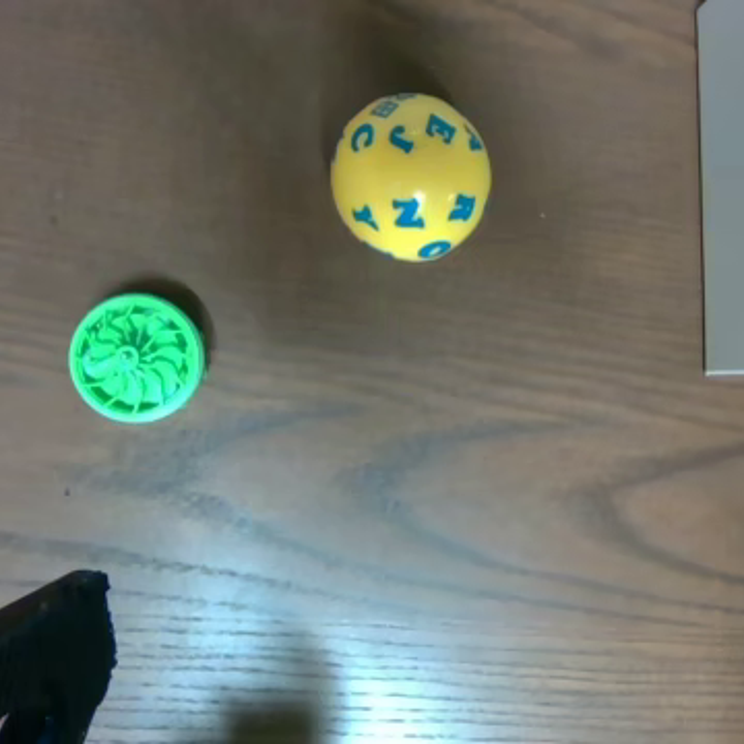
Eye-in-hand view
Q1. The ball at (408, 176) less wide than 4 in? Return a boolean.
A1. true

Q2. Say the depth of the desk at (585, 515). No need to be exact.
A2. ~13 in

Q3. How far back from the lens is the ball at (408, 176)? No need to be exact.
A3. ~10 in

